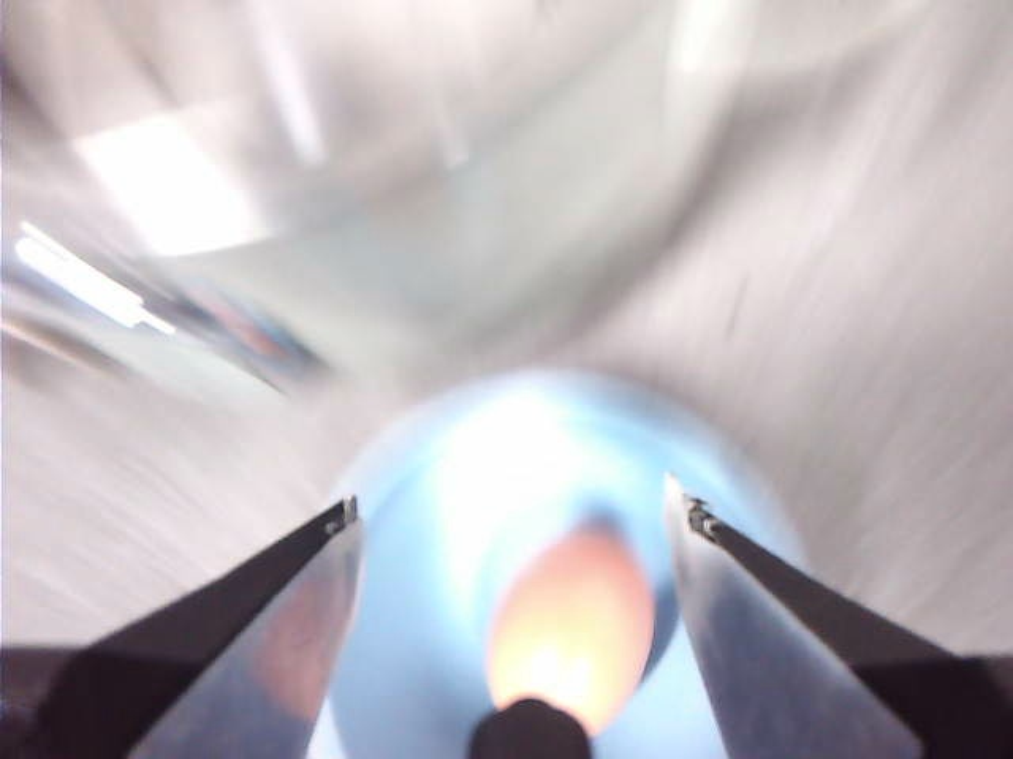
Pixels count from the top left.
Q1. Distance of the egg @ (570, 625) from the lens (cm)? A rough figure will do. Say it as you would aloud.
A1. eighteen centimetres

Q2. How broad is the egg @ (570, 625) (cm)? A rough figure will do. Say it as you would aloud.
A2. four centimetres

